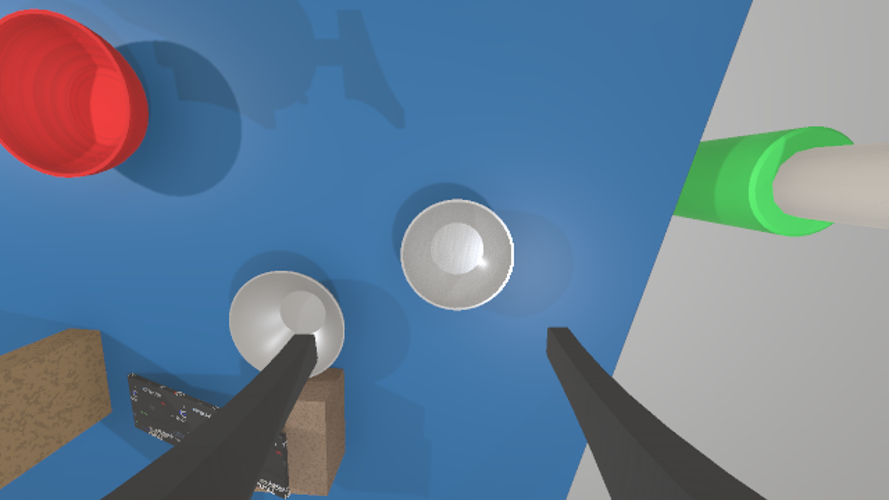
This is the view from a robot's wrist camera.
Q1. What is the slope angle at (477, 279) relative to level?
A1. About 45 degrees.

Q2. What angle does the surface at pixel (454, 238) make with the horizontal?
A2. About 0 degrees.

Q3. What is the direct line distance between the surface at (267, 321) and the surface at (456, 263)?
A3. About 7 in.

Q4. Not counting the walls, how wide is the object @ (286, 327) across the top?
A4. About 4 in.

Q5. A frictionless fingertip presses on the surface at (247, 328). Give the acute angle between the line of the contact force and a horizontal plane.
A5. About 36 degrees.

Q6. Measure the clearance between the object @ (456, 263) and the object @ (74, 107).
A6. About 9 in.

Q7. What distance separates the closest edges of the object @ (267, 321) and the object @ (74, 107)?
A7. About 5 in.

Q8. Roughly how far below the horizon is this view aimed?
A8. About 78 degrees.

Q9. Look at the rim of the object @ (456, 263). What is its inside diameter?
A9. About 4 in.

